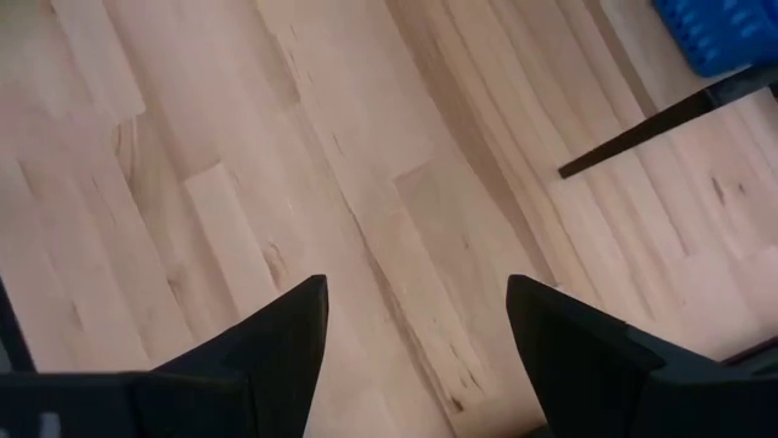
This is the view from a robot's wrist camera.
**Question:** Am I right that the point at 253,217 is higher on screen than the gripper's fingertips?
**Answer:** Yes.

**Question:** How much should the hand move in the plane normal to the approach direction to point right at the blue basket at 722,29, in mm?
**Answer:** 147 mm right and 75 mm up.

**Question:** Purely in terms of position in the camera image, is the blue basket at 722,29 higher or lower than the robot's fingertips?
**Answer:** Higher.

